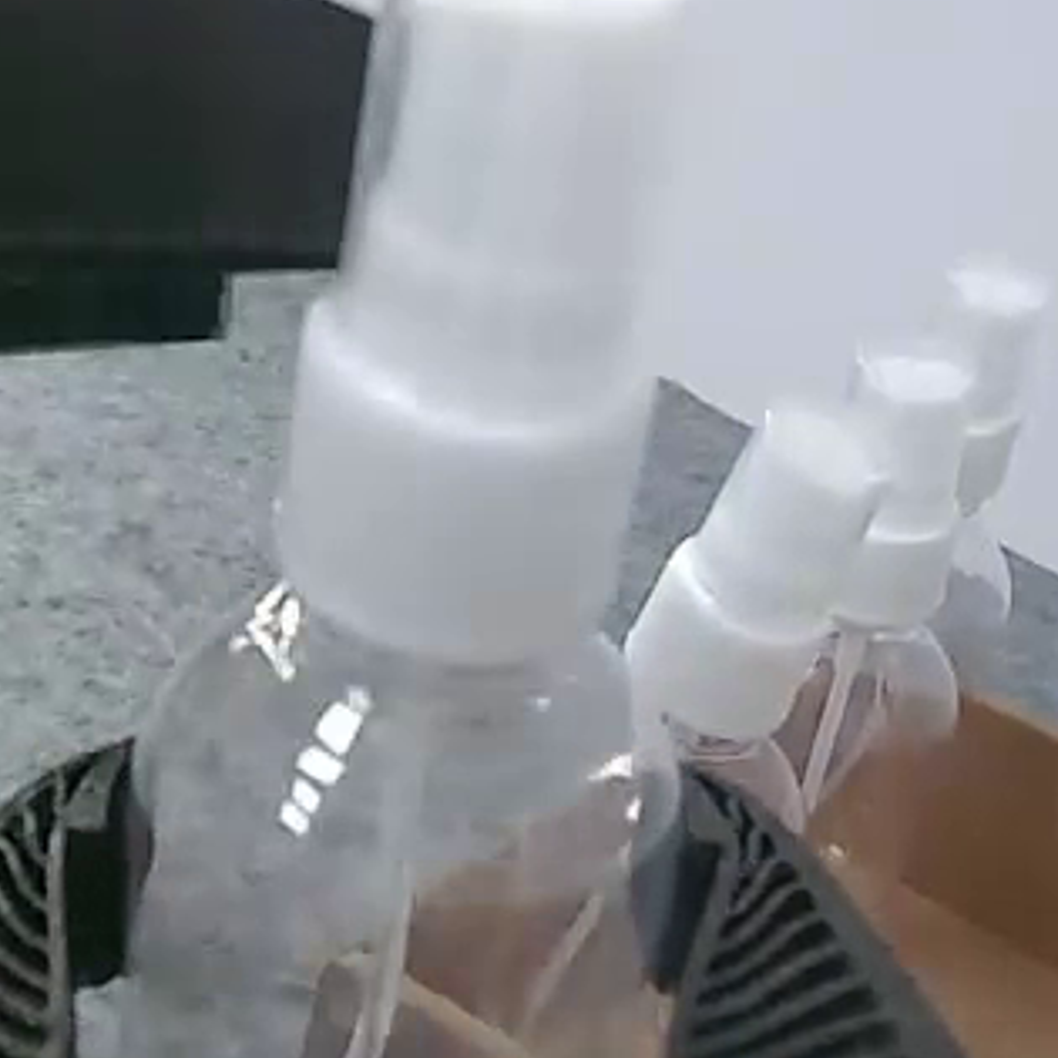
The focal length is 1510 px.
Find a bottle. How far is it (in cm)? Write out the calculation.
Location: (727, 643)
Edge pixels: (657, 583), (830, 625)
Size in the image = √((830 - 657)² + (625 - 583)²) = 178 px
Real size ≈ 2.2 cm
Distance from the camera = focal length × real size / size in the image = 1510 × 2.2 / 178 = 18.7 cm
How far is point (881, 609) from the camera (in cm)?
22.6
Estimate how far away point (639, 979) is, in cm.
12.1
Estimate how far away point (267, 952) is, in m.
0.113
